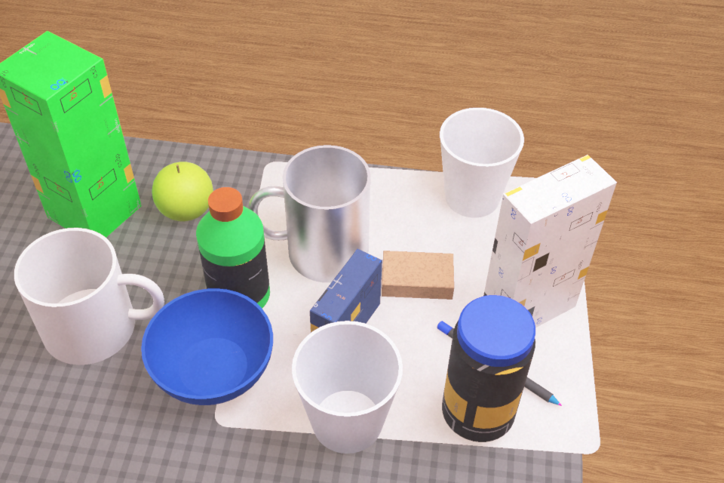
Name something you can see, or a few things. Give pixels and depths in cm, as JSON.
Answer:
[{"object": "bowl", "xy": [207, 346], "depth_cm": 86.8}, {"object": "bottle", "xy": [233, 247], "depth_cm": 81.7}]

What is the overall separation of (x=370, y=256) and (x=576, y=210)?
0.648 feet

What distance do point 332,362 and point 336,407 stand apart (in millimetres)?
47

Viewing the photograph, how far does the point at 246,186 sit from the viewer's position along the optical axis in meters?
1.007

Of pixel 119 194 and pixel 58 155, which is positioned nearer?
pixel 58 155

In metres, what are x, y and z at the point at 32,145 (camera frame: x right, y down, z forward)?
(-0.316, -0.092, 0.873)

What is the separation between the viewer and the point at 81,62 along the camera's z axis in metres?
0.826

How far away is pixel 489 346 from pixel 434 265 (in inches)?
8.32

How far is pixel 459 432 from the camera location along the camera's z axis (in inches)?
31.71

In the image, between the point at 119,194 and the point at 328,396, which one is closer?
the point at 328,396

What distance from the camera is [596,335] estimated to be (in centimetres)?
171.8

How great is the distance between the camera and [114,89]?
2145mm

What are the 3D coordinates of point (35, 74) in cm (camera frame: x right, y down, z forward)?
(-29.2, -14.9, 81.5)

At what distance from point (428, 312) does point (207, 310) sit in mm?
216

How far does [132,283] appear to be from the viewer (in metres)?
0.822

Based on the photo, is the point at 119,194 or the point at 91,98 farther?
the point at 119,194

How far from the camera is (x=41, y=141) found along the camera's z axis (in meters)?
0.856

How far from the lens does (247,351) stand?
33.90 inches
